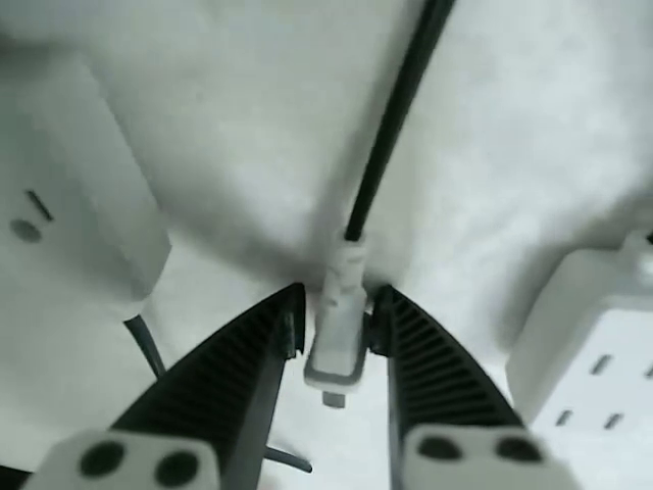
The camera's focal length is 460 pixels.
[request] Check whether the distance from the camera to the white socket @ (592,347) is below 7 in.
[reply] yes
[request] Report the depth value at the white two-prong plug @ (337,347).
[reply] Looks like 113 mm.
